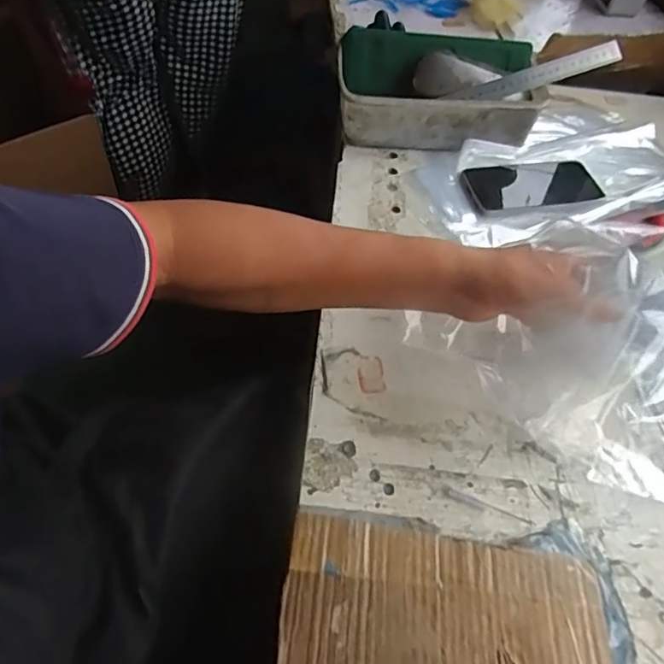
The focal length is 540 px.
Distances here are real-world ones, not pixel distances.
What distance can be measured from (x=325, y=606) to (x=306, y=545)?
39 mm

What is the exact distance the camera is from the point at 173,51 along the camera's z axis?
1058 mm

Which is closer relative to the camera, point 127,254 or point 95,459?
point 127,254

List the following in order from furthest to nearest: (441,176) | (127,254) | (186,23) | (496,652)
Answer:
(186,23)
(441,176)
(496,652)
(127,254)

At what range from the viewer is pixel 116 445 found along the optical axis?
498 mm

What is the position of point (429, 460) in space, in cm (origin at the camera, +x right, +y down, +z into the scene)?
(7.8, 9.8, 48.8)

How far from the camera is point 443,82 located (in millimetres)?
672

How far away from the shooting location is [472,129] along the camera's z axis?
675 mm

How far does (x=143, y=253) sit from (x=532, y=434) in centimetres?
36.2

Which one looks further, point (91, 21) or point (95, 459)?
point (91, 21)

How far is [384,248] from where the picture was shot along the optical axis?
407 millimetres

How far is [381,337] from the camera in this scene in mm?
545

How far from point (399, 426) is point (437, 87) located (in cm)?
44.5

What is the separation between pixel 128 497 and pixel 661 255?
59.2cm

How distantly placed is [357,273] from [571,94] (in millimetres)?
650

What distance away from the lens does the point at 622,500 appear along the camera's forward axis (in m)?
0.49

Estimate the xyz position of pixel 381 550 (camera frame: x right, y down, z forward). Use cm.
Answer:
(3.4, 15.4, 44.8)

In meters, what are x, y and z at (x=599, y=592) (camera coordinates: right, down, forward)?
(0.189, 0.177, 0.450)

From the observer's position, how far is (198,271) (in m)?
0.38

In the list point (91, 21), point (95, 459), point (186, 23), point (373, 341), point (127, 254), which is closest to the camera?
point (127, 254)

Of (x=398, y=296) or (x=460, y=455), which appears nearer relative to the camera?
(x=398, y=296)

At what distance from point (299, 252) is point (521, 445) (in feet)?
0.86

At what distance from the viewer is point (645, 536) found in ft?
1.57
